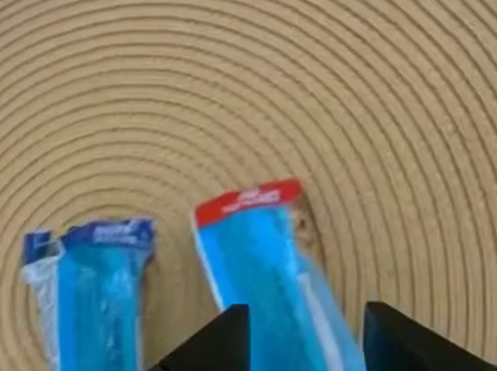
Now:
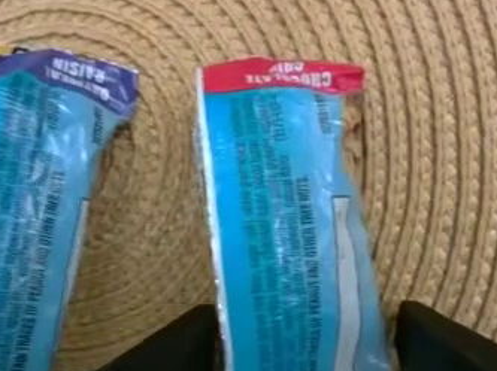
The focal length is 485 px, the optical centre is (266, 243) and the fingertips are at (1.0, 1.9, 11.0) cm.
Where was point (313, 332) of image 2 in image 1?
[307, 367]
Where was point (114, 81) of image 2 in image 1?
[137, 229]
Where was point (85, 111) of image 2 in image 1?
[123, 256]
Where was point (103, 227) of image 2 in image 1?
[153, 331]
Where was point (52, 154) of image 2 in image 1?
[109, 292]
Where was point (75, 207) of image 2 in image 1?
[131, 323]
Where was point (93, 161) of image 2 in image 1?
[135, 289]
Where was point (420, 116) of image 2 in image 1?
[350, 199]
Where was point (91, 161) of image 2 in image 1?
[134, 289]
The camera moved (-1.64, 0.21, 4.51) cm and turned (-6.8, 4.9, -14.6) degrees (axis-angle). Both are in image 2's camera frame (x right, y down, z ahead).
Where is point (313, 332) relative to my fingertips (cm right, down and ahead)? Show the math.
Same point in image 1: (307, 367)
Lens distortion: small
Corrected for the turn = (307, 367) rotated by (6.8, -4.9, 14.6) degrees = (241, 309)
Disparity in x = 241 - 313 = -72 px
Pixels from centre = 241 - 266 = -25 px
Depth = (focal length * move right - pixels from centre * move ahead) / disparity = (485 * (-1.64) - (-25) * 4.51) / (-72) = (-795.4 - (-112.75)) / (-72) = -682.65 / (-72) = 9.5 cm
Right of the camera = (x - centre x) * depth / focal length = (313 - 266) * 9.5 / 485 = 0.9 cm
Down from the camera = (y - centre y) * depth / focal length = (332 - 243) * 9.5 / 485 = 1.7 cm
Offset = (right, down, depth) - fingertips = (0.9, 1.7, 9.5) - (1.0, 1.9, 11.0) = (-0.1, -0.2, -1.5) cm
Between the fingers? yes
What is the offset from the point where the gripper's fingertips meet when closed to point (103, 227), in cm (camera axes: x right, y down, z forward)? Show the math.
Same point in image 1: (153, 331)
Lens distortion: small, but the point shifts too little to triangulate reliably
Depth ~ 11.5 cm
Right of the camera = (x - centre x) * depth / focal length = (103 - 266) * 11.5 / 485 = -3.9 cm
Down from the camera = (y - centre y) * depth / focal length = (227 - 243) * 11.5 / 485 = -0.4 cm
Offset = (right, down, depth) - fingertips = (-3.9, -0.4, 11.5) - (1.0, 1.9, 11.0) = (-4.9, -2.3, 0.5) cm
Between the fingers? no
